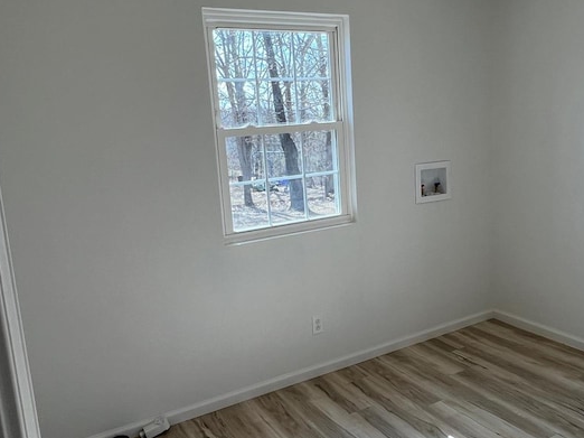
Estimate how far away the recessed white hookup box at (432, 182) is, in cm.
357.2
